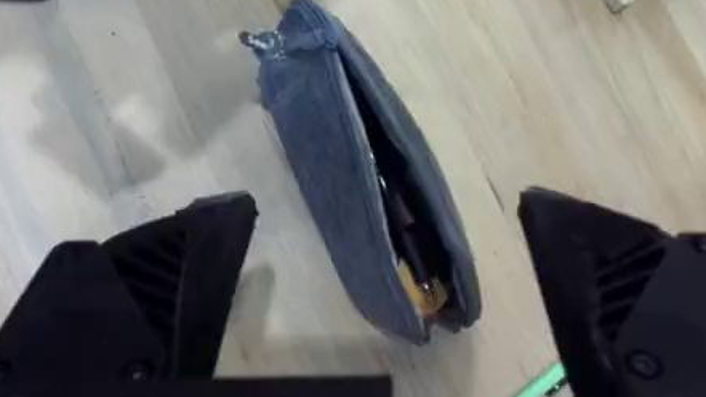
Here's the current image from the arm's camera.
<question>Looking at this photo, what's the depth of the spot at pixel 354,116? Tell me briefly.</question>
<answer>Around 33.2 cm.</answer>
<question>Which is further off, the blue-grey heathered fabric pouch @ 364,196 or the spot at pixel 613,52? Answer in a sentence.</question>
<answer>The spot at pixel 613,52 is deeper.</answer>
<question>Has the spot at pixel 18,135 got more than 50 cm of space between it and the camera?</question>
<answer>nope</answer>
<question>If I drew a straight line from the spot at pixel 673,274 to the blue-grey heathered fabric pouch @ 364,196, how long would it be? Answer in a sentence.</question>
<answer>It's about 23.2 cm.</answer>
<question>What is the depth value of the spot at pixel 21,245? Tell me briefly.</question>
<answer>Somewhere near 38.0 cm.</answer>
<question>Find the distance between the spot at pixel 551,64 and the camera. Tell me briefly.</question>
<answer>Close to 46.4 cm.</answer>
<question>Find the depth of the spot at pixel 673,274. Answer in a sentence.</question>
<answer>It's 12.3 cm away.</answer>
